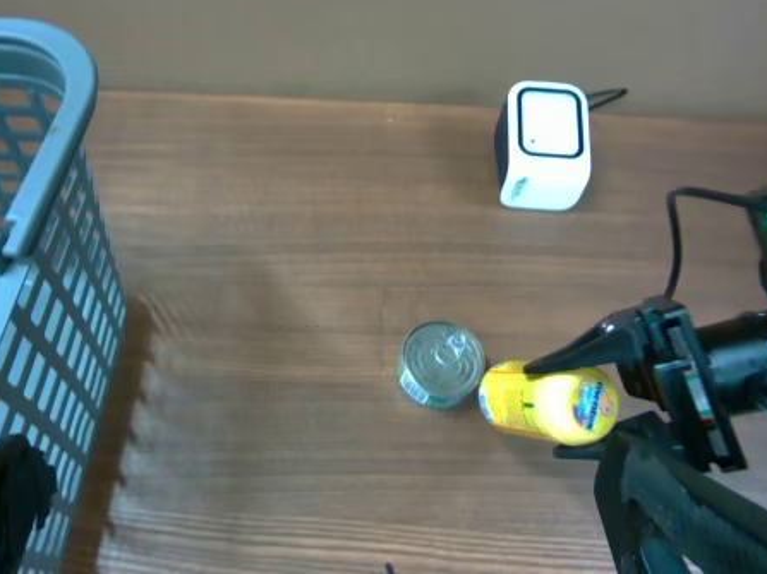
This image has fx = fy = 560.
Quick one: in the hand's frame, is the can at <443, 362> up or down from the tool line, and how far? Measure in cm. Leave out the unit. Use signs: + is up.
-22.5
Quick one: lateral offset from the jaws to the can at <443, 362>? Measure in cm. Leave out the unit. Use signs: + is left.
-11.1
